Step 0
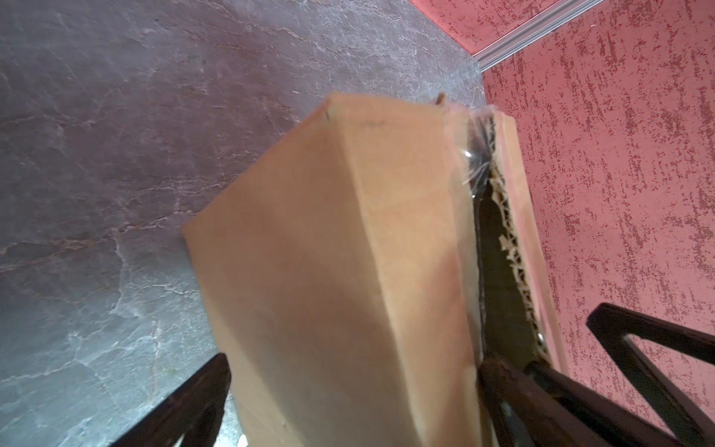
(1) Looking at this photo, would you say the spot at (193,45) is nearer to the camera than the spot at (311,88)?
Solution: yes
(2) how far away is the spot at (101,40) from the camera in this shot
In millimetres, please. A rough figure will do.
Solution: Around 153 millimeters.
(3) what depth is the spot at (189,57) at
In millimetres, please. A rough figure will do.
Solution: The camera is 185 millimeters from the spot at (189,57).
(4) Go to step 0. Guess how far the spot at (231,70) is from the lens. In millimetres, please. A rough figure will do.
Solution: Around 204 millimeters.
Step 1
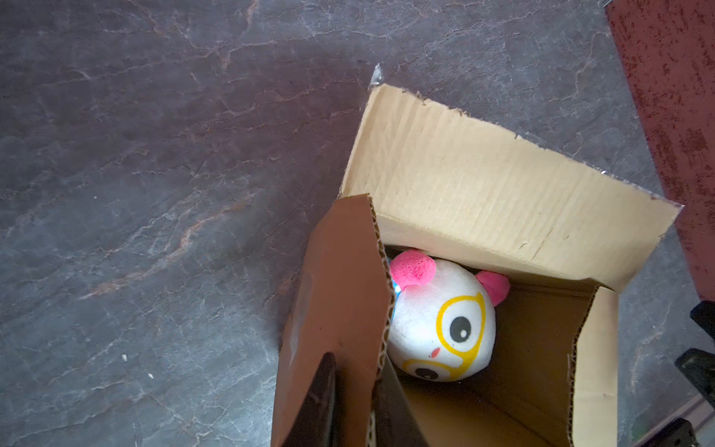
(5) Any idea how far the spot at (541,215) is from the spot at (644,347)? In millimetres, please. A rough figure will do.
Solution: It's about 481 millimeters.
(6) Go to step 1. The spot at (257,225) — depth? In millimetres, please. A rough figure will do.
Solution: Approximately 288 millimeters.
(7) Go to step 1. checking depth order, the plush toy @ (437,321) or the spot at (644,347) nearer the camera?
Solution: The nearer one is the plush toy @ (437,321).
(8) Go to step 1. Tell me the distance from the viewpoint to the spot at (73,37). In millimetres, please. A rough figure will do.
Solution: 266 millimeters or so.
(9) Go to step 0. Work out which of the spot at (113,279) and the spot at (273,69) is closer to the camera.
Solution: The nearer one is the spot at (113,279).
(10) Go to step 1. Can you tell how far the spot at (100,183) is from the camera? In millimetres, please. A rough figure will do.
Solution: Depth: 254 millimeters.
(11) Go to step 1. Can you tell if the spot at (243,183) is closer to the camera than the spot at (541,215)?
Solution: no
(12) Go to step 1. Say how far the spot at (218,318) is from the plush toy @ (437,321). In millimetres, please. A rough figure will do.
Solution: 220 millimeters or so.
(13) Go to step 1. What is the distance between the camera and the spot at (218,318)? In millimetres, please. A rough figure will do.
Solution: Its depth is about 265 millimeters.
